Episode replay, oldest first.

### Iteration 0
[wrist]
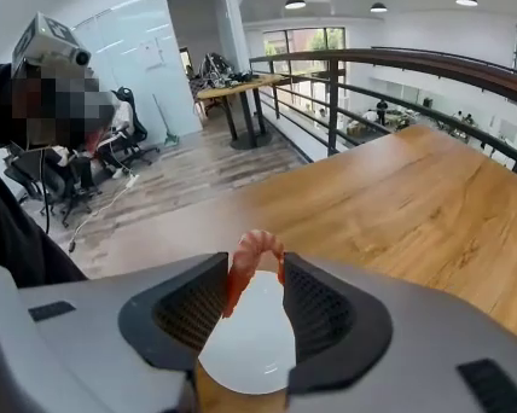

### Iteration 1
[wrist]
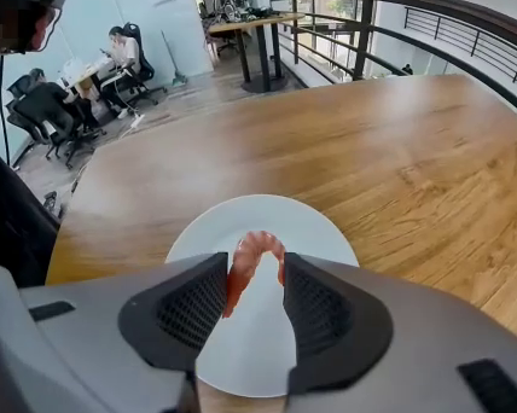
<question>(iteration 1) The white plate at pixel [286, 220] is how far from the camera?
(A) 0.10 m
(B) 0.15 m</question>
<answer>(B) 0.15 m</answer>
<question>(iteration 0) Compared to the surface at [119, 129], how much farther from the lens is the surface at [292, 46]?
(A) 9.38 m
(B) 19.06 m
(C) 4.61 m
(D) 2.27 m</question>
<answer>(D) 2.27 m</answer>
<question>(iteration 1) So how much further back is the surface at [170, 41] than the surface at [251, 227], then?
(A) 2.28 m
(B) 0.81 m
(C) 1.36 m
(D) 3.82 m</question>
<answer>(C) 1.36 m</answer>
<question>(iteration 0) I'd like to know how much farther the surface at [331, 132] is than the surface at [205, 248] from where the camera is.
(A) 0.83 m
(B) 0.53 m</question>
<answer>(A) 0.83 m</answer>
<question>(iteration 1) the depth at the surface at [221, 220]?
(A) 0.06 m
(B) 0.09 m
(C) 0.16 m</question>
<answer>(C) 0.16 m</answer>
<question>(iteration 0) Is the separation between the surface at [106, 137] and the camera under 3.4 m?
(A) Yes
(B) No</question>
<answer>(A) Yes</answer>
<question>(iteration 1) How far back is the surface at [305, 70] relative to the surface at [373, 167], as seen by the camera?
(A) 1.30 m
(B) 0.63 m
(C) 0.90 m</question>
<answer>(A) 1.30 m</answer>
